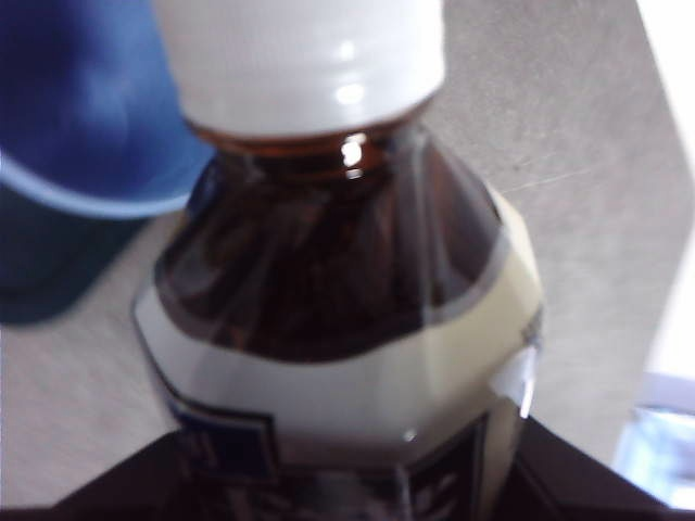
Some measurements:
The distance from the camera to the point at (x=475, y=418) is 8.8 cm.
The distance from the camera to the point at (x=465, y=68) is 37.1 cm.
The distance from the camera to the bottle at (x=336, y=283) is 5.6 cm.
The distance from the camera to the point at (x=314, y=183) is 6.2 cm.
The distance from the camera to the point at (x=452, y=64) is 36.2 cm.
